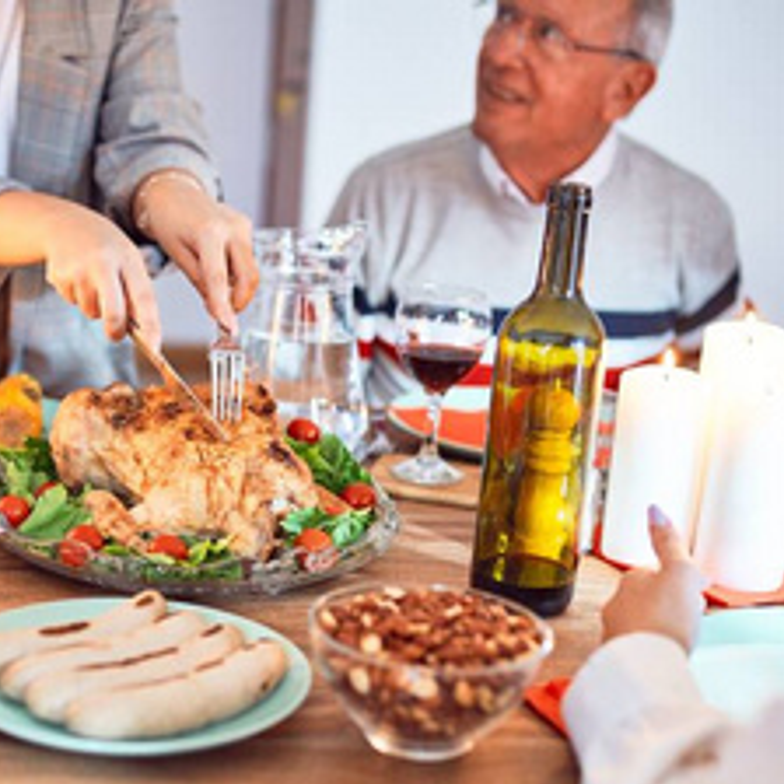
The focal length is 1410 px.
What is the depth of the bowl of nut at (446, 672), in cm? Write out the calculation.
Opposite edges: (310, 644), (554, 644)
Physical size ≈ 18.3 cm
Size in pixels = 554 − 310 = 244 px
Distance from the camera = focal length × physical size ÷ size in pixels = 1410 × 18.3 ÷ 244 = 105.8 cm
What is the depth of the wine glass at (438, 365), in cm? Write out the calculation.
Opposite edges: (444, 286), (440, 487)
Physical size ≈ 26.4 cm
Size in pixels = √((444 − 440)² + (487 − 286)²) = 201 px
Distance from the camera = focal length × physical size ÷ size in pixels = 1410 × 26.4 ÷ 201 = 185.2 cm
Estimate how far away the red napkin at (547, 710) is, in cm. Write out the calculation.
Opposite edges: (563, 676), (563, 737)
Physical size ≈ 5.2 cm
Size in pixels = 737 − 676 = 61 px
Distance from the camera = focal length × physical size ÷ size in pixels = 1410 × 5.2 ÷ 61 = 120.2 cm
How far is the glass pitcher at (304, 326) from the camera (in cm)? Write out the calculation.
Opposite edges: (346, 227), (353, 451)
Physical size ≈ 30.5 cm
Size in pixels = √((353 − 346)² + (451 − 227)²) = 224 px
Distance from the camera = focal length × physical size ÷ size in pixels = 1410 × 30.5 ÷ 224 = 192.0 cm
